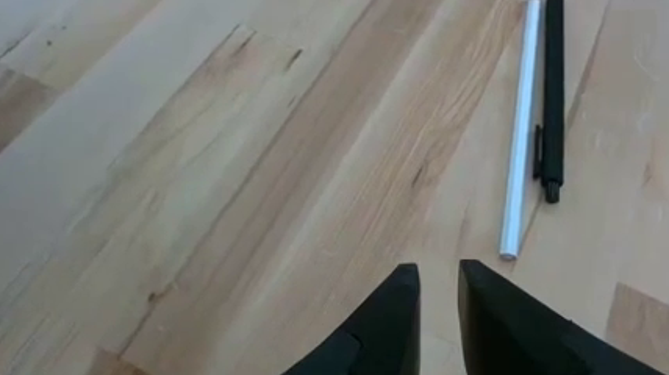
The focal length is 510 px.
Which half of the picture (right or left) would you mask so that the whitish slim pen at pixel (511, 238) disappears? right
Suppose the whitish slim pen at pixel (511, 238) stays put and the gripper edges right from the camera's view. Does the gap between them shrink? yes
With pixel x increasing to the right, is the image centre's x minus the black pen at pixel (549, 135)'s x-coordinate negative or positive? negative
